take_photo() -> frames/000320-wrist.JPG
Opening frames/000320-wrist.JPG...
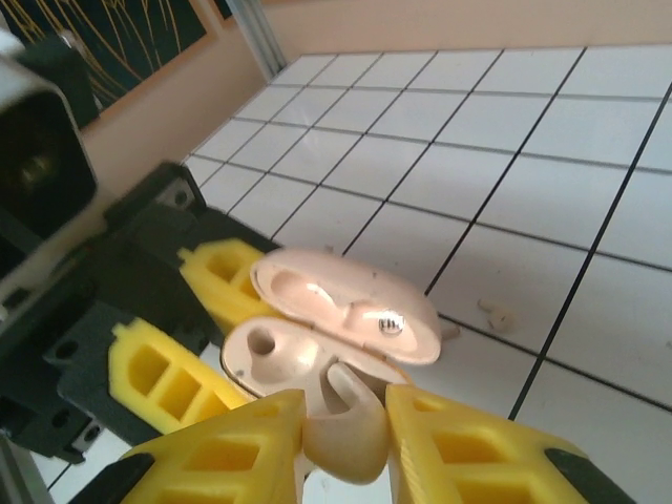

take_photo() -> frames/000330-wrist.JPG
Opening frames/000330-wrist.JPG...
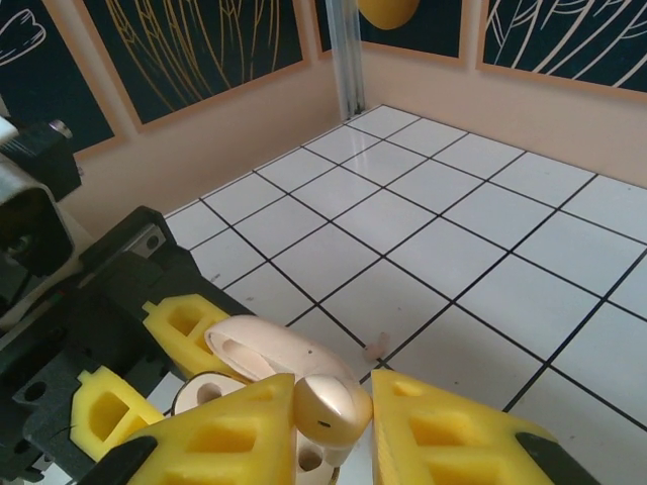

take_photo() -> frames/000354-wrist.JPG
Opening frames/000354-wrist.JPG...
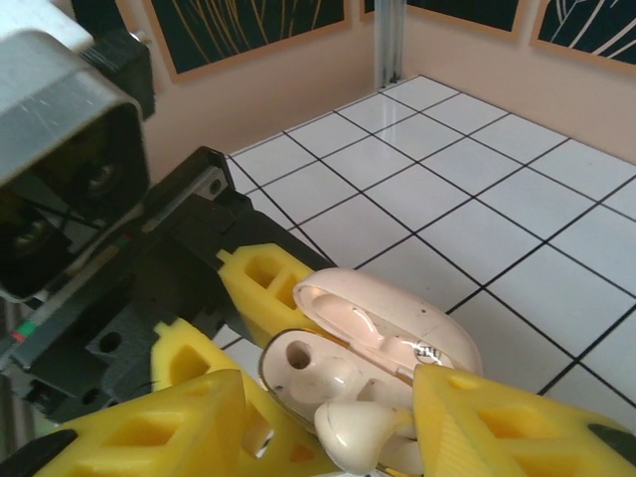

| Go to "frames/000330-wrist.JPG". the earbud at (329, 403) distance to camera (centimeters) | 8.3 |
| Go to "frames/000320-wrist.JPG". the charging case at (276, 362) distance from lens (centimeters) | 11.0 |
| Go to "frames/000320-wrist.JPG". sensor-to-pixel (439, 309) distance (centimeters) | 33.6 |
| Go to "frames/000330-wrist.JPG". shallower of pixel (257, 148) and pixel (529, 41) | pixel (529, 41) |
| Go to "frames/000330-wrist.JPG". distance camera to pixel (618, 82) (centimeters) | 45.5 |
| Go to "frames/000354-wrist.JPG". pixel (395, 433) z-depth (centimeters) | 8.6 |
